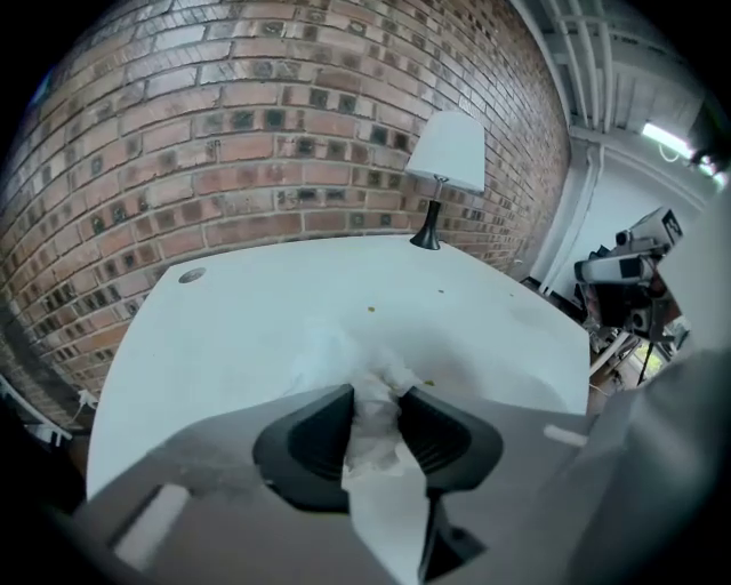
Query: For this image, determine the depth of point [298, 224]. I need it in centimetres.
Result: Roughly 40.3 centimetres
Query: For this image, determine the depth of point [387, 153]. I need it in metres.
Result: Roughly 0.398 metres
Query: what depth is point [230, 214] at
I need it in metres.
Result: Roughly 0.303 metres
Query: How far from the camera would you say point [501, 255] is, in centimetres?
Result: Roughly 117.2 centimetres
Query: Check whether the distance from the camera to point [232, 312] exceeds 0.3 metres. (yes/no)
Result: No
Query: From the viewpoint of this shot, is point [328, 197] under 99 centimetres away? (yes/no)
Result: Yes
